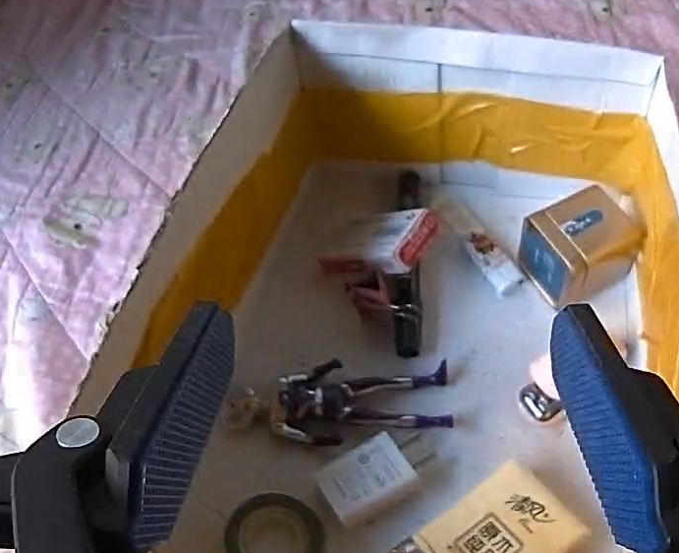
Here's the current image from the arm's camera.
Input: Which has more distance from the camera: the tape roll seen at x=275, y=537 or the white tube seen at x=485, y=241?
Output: The white tube is further away.
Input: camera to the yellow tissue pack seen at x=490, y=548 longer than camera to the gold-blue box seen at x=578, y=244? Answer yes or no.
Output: no
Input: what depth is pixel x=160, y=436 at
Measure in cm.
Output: Depth: 8.4 cm.
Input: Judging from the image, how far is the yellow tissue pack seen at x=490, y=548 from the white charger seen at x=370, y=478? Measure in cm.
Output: Just about 6.4 cm.
